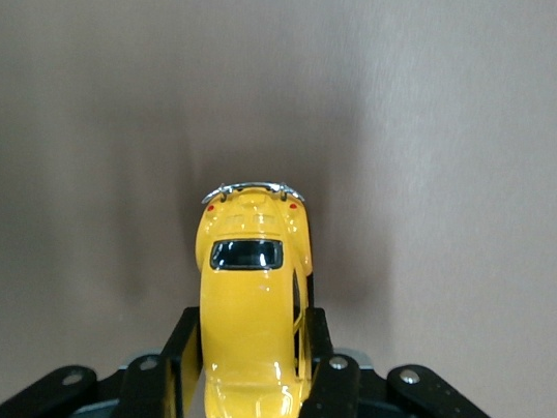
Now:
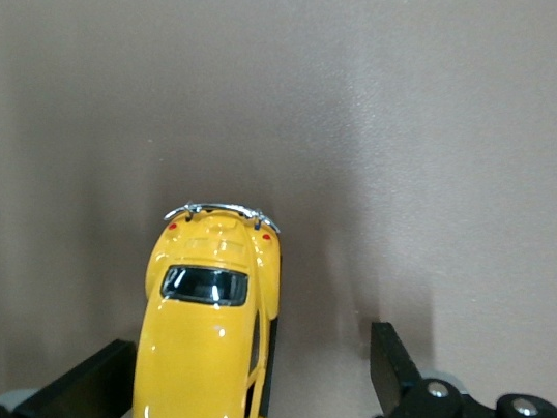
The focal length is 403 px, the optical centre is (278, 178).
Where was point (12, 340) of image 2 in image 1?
[123, 46]
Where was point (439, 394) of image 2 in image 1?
on the gripper
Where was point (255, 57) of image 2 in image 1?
out of view
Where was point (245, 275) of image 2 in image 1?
moved
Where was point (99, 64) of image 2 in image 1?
out of view
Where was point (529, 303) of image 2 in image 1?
out of view
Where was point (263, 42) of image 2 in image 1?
out of view
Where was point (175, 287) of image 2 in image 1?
moved
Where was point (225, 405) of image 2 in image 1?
moved
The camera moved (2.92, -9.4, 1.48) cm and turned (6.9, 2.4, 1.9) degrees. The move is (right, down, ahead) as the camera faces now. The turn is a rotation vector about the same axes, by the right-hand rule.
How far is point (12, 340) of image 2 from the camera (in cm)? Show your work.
Same point in image 1: (123, 46)
Lens distortion: small
Corrected for the turn = (123, 46) rotated by (-6.9, -2.4, -1.9) degrees = (105, 102)
Disparity in y = 102 - 340 = -238 px
Pixels from centre = 102 - 178 = -76 px
Depth = (focal length * move down - pixels from centre * move ahead) / disparity = (403 * (-9.4) - (-76) * 1.48) / (-238) = (-3788.2 - (-112.48)) / (-238) = -3675.72 / (-238) = 15.4 cm
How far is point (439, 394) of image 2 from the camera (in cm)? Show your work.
Same point in image 1: it moves with the camera, so can't triangulate
Depth ≈ 10.1 cm
